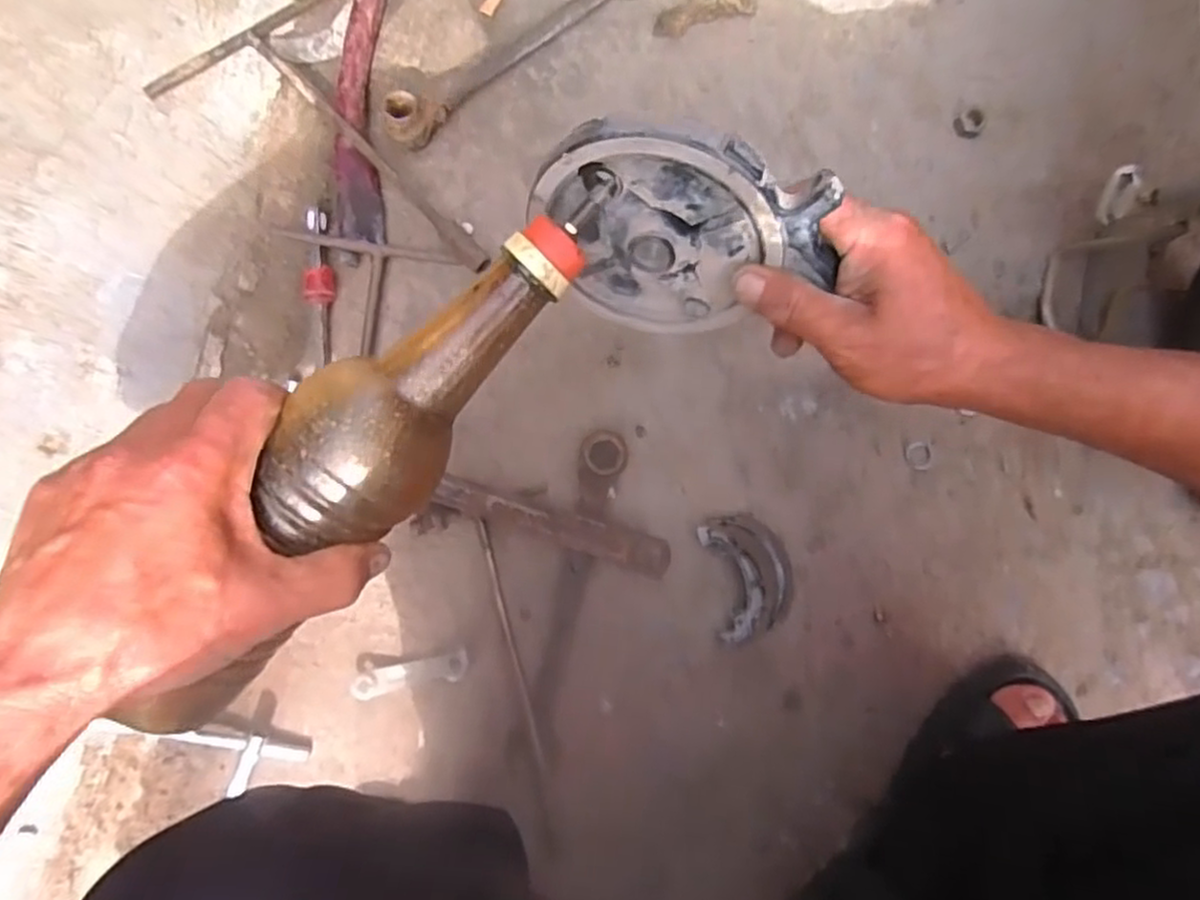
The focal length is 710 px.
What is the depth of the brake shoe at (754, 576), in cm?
57.3
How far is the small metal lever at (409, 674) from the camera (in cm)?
57.9
